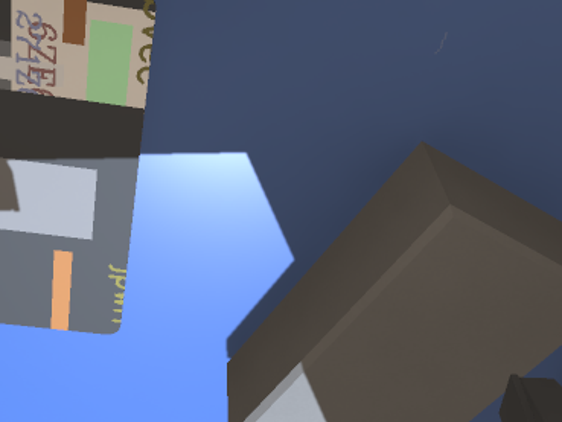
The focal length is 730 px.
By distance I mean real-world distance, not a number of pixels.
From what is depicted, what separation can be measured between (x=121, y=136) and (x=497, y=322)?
82 mm

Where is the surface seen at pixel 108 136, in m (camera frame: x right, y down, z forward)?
(-0.034, -0.015, 0.142)

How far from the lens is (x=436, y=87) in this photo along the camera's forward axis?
5.59 inches

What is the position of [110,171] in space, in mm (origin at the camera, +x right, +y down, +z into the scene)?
(-35, -8, 147)

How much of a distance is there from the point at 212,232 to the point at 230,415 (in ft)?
0.140

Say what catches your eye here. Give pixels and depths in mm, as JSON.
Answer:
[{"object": "block", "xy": [410, 325], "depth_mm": 145}]

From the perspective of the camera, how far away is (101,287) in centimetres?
16.6

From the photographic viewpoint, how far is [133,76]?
0.135 meters

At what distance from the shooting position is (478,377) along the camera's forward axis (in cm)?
15.5

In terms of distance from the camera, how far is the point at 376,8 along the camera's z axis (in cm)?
13.2

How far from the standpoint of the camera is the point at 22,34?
0.128m

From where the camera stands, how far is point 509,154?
0.501 feet

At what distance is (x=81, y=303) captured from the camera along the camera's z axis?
0.168 m
